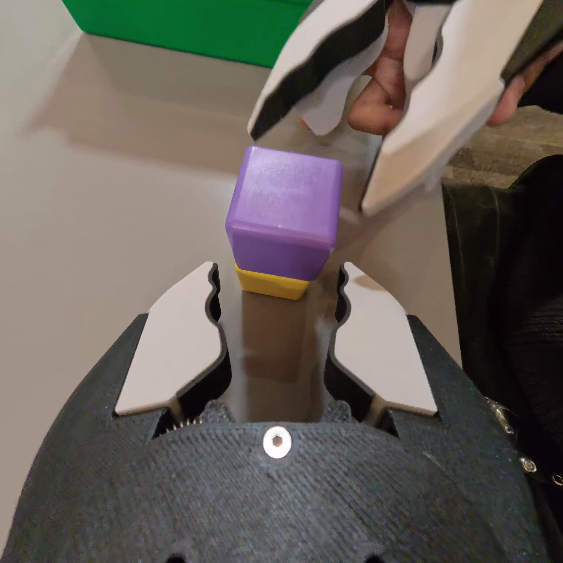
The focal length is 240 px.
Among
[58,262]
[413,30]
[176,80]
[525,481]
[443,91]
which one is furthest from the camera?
[176,80]

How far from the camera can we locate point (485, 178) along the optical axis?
1.143 m

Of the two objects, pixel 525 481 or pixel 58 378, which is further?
pixel 58 378

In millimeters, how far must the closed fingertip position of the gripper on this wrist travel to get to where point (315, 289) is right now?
38

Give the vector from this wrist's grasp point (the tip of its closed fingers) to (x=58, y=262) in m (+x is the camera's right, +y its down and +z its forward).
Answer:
(-0.151, -0.003, 0.017)

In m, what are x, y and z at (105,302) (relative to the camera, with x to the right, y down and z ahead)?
(-0.116, 0.014, 0.155)

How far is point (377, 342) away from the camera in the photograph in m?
0.078

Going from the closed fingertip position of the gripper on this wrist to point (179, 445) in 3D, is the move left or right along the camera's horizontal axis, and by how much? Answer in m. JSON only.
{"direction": "left", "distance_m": 0.020}

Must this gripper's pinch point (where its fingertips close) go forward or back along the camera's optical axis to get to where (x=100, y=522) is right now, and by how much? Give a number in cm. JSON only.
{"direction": "back", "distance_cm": 10.4}

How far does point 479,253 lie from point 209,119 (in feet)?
0.979

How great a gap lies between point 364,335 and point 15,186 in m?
0.265

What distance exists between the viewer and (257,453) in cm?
4.8

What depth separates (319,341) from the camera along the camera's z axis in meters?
0.156

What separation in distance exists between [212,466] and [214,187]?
0.609 feet

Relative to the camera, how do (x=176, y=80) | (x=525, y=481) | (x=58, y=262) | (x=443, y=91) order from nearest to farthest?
(x=525, y=481), (x=443, y=91), (x=58, y=262), (x=176, y=80)

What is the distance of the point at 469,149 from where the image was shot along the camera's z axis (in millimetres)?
1197

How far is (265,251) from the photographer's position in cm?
9.5

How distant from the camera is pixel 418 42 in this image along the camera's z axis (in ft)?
0.399

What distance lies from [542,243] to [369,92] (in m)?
0.205

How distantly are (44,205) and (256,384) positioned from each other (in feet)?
0.662

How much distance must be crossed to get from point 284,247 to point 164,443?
6.7 cm

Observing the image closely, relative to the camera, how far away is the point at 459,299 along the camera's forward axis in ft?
0.785

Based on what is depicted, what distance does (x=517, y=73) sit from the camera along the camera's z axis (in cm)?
7.8

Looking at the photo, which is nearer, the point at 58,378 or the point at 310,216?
the point at 310,216

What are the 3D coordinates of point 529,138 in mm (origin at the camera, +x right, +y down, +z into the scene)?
(1306, -752, 1245)

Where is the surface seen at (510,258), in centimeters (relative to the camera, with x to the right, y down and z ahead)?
(22.5, -2.3, 23.2)

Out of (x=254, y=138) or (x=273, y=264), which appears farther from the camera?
(x=254, y=138)
